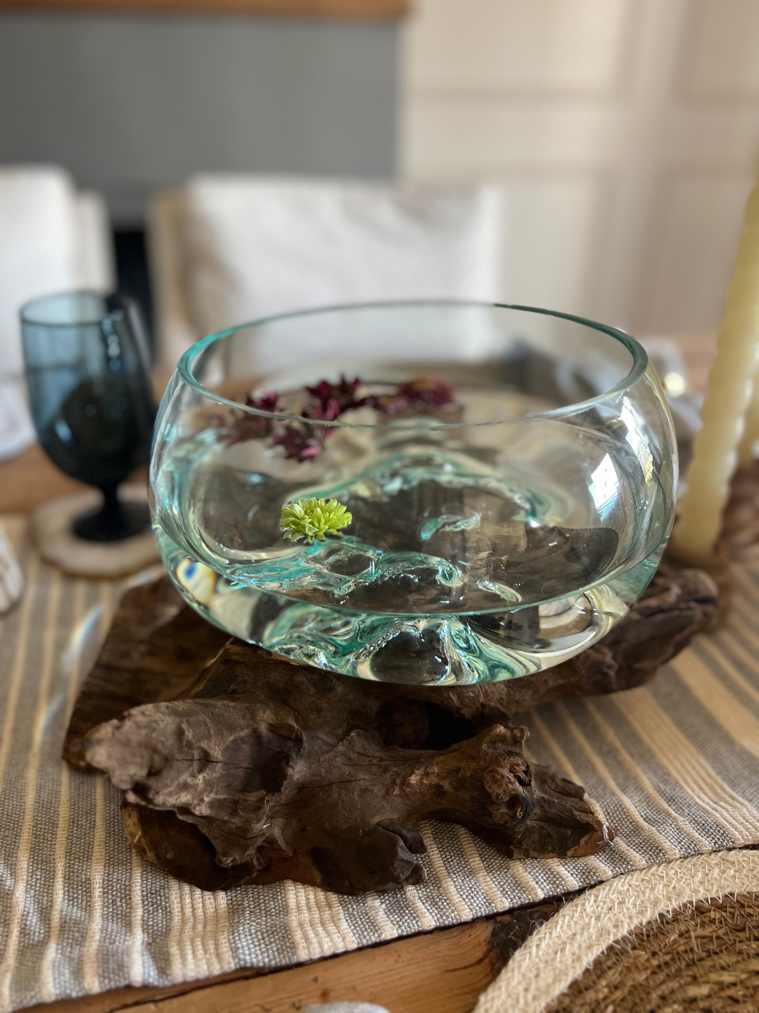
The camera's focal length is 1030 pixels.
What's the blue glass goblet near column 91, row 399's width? 8.1 cm
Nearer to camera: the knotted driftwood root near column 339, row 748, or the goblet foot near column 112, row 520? the knotted driftwood root
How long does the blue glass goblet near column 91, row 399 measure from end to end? 16.9 cm
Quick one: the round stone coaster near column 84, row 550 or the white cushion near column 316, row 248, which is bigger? the white cushion
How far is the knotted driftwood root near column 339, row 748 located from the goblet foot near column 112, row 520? 30.8 cm
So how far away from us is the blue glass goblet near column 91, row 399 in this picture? 69.3 cm
